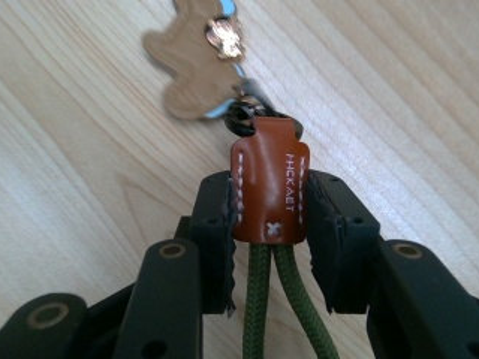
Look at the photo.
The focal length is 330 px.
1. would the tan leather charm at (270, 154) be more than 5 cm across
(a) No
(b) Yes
(a) No
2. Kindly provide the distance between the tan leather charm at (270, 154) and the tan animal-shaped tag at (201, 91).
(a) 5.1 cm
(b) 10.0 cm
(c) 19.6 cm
(a) 5.1 cm
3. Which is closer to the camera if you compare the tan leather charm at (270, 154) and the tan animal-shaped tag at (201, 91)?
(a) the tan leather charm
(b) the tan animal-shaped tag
(a) the tan leather charm
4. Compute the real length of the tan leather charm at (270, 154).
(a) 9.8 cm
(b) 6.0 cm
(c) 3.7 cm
(c) 3.7 cm
